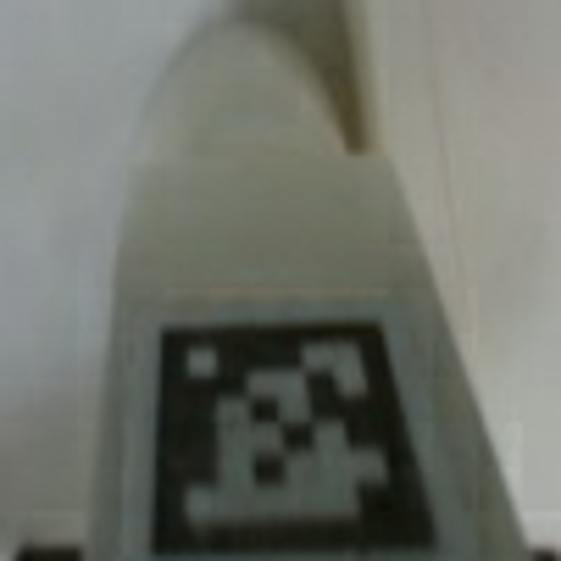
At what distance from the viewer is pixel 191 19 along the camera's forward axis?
12.6cm

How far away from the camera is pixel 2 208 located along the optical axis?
0.424ft

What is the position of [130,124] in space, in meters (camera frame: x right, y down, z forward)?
(-0.022, -0.013, 0.129)

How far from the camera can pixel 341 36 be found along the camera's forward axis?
0.129m

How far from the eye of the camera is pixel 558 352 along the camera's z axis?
11.9 centimetres

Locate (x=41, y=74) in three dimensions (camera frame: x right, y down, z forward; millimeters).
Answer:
(-35, -17, 126)

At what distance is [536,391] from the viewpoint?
4.74 inches

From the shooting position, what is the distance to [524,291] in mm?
117

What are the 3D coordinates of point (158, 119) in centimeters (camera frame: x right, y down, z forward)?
(-1.8, -1.3, 12.4)

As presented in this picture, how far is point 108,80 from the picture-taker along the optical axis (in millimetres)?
127

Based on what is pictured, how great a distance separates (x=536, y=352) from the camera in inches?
4.69

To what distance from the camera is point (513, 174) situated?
113mm

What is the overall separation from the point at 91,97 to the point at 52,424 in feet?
0.102
